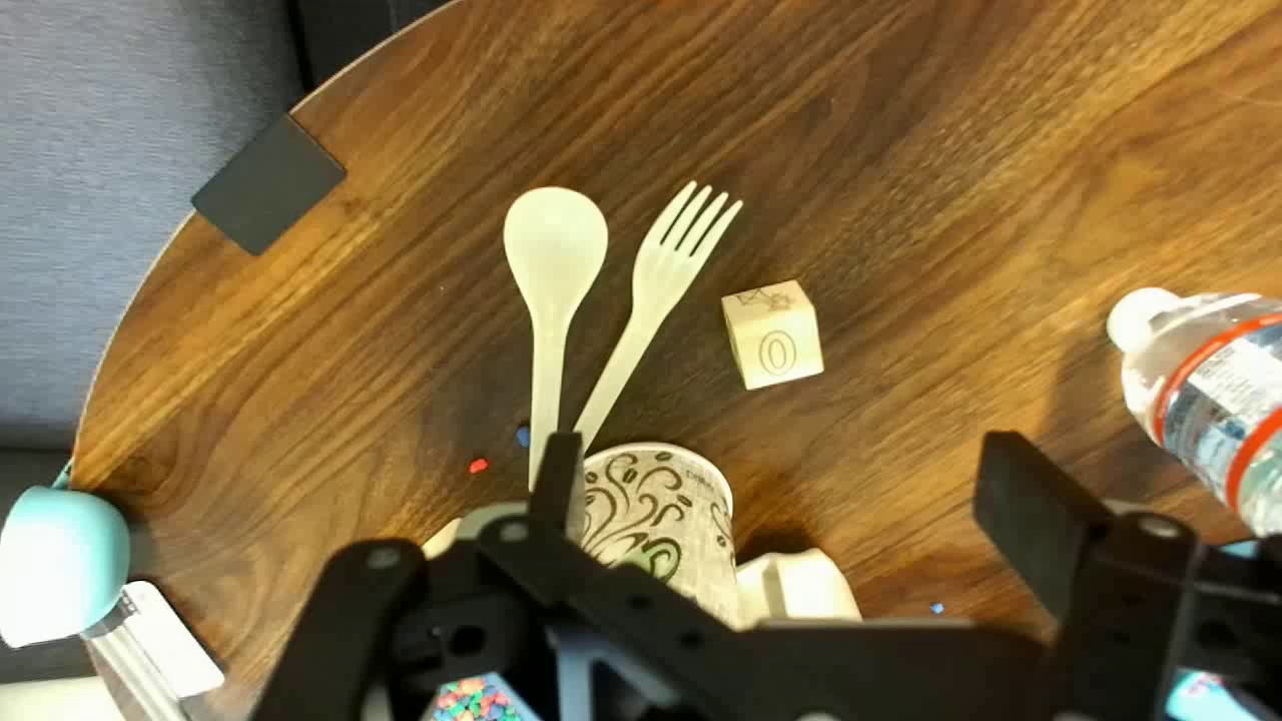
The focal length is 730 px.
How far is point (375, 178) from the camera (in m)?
0.26
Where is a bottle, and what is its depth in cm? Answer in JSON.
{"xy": [1216, 392], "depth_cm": 23.4}
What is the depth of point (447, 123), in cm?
25.2
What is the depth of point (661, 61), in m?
0.25
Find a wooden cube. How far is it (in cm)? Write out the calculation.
Position in the image: (771, 334)
Opposite edges: (763, 286), (786, 382)
Apparent span = sqrt((786 - 763)^2 + (382 - 286)^2) = 99 px
True span ≈ 3.8 cm
Depth = focal length * true span / apparent span = 730 * 3.8 / 99 = 28.0 cm
